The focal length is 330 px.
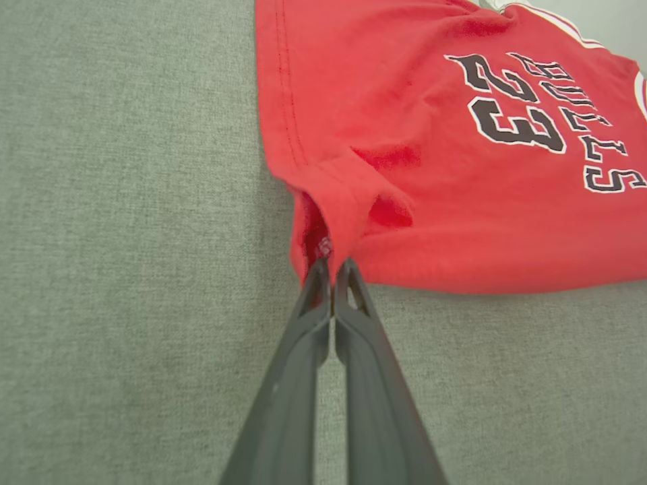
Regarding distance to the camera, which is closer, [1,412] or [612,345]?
[1,412]

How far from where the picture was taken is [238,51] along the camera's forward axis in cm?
16.9

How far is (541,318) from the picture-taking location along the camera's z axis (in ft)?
0.529

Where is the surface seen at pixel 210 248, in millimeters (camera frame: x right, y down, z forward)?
(-43, 2, 126)

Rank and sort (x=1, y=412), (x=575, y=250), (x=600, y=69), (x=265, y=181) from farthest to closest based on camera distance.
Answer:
(x=600, y=69), (x=575, y=250), (x=265, y=181), (x=1, y=412)

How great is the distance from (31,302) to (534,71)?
35.1 centimetres

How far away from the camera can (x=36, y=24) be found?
0.474 ft

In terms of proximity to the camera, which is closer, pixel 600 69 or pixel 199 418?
pixel 199 418

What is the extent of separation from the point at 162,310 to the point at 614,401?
21.8cm

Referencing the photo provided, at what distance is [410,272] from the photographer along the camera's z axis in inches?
5.34

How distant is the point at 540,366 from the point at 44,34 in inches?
10.97

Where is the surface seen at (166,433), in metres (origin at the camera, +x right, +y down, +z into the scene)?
(-0.050, 0.061, 0.105)

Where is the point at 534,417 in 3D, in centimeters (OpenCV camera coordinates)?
(9.4, 7.8, 14.4)

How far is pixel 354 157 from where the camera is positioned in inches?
5.66

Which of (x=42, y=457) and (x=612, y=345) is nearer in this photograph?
(x=42, y=457)

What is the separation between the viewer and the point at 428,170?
0.548ft

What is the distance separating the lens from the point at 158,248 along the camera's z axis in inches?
4.75

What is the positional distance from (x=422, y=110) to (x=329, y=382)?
145mm

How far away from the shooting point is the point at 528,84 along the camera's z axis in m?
0.244

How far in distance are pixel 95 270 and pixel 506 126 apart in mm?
232

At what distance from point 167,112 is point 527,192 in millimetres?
191

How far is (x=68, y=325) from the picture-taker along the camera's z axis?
0.106 meters

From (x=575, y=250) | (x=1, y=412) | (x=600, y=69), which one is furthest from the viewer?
(x=600, y=69)
